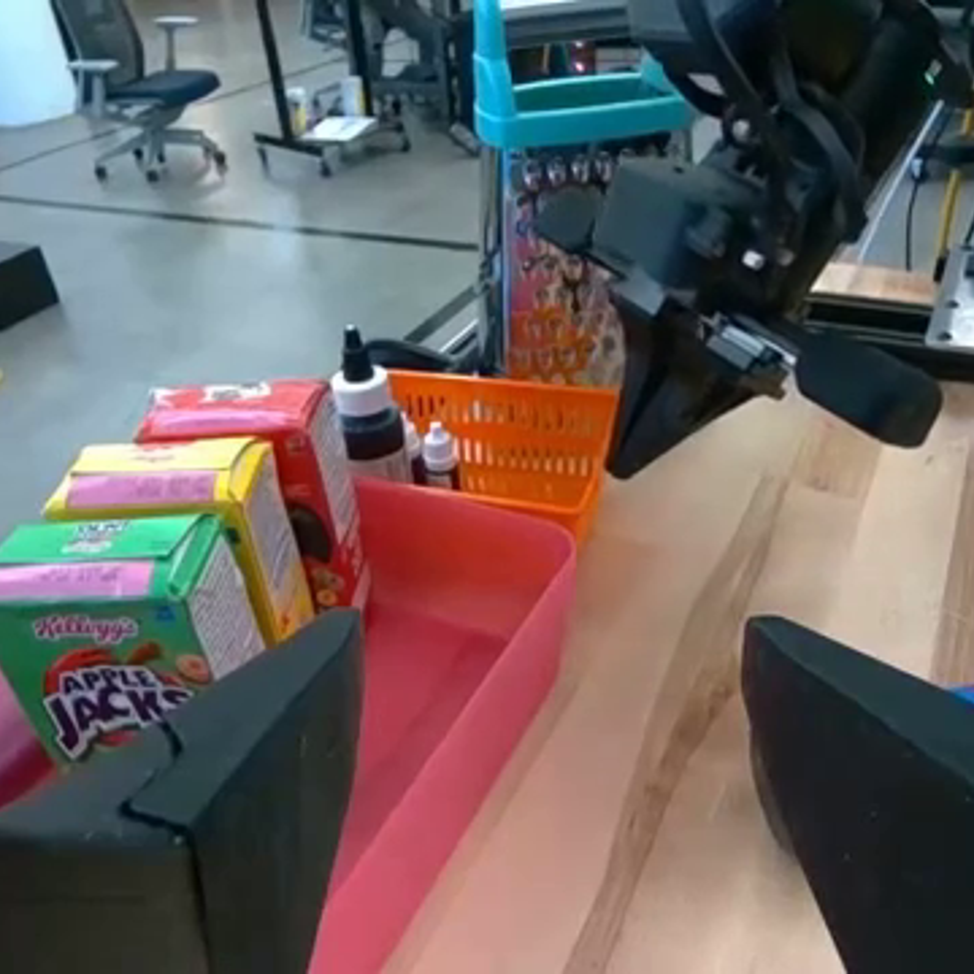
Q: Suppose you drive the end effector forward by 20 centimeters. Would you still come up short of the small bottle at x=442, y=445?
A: Yep.
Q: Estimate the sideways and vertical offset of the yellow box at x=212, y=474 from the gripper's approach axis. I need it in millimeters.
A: 103 millimeters to the left; 42 millimeters down.
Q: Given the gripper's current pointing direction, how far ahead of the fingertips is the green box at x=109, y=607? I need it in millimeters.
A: Around 141 millimeters.
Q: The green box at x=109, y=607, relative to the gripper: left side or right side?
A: Left.
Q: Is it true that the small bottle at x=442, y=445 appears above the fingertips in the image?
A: Yep.
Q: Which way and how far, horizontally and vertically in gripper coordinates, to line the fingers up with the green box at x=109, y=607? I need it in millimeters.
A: 122 millimeters to the left; 67 millimeters down.
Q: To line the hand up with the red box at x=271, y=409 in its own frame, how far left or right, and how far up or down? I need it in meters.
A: 0.091 meters to the left; 0.031 meters down.
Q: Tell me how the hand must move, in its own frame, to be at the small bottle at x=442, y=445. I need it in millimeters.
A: 29 millimeters to the left; 81 millimeters down; 357 millimeters forward.
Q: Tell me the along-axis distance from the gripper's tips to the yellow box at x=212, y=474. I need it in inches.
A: Around 7.6 inches.
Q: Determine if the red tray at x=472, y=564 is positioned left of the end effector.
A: Yep.
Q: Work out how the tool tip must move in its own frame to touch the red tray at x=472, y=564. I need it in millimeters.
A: 13 millimeters to the left; 109 millimeters down; 265 millimeters forward.
